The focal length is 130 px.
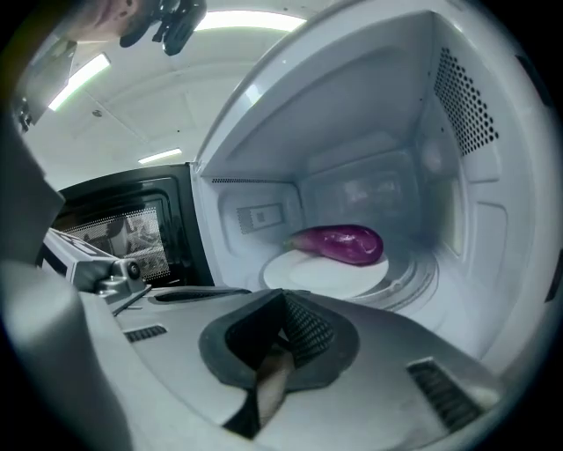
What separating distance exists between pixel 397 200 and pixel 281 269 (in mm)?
248

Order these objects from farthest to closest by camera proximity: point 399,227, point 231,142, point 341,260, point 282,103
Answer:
1. point 399,227
2. point 341,260
3. point 231,142
4. point 282,103

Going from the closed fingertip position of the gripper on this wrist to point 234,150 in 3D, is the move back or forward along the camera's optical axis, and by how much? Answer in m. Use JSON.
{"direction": "forward", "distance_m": 0.027}

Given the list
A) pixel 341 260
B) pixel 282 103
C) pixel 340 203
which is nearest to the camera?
pixel 282 103

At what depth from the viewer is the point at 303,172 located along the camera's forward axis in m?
0.297

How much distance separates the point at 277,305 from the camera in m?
0.092

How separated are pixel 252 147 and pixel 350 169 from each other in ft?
0.713

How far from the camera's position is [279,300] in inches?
3.68

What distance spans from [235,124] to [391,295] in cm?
20.8

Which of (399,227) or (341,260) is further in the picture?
(399,227)

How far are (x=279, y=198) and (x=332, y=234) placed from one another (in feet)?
0.645

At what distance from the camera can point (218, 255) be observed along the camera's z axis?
19.1cm

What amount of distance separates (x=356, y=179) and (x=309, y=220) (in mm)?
162

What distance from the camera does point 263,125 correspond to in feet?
0.350

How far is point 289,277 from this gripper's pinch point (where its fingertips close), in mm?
52

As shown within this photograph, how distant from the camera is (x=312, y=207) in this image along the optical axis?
0.350 meters

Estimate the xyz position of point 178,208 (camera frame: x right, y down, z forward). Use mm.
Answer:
(-155, -22, 167)

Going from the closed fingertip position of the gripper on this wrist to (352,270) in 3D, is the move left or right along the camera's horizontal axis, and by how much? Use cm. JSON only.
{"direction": "right", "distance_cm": 8.6}

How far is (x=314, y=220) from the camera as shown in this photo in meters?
0.355

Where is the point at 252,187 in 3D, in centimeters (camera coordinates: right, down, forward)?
(-6.0, -7.1, 25.3)

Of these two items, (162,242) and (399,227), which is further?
(399,227)

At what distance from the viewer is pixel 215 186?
0.194 meters

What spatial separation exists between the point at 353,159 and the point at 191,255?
0.341 metres

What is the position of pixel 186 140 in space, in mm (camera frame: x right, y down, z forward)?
(-2428, -2085, 2597)

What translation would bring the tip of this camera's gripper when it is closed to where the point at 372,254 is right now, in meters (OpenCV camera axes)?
(0.105, -0.020, 0.020)

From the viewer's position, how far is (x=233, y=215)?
23.4cm

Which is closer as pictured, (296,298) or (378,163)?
(296,298)
